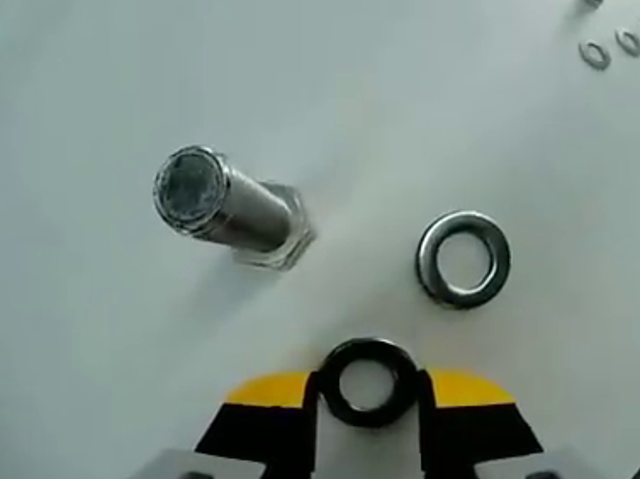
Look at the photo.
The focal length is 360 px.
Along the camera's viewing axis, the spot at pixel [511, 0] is 13.1 centimetres out.
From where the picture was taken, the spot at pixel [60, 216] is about 15.4 centimetres away.
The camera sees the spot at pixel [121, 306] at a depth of 14.4 centimetres.
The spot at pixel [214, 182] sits 7.2 centimetres from the camera.
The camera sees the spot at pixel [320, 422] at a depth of 12.8 centimetres.
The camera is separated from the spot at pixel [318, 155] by 13.7 centimetres.
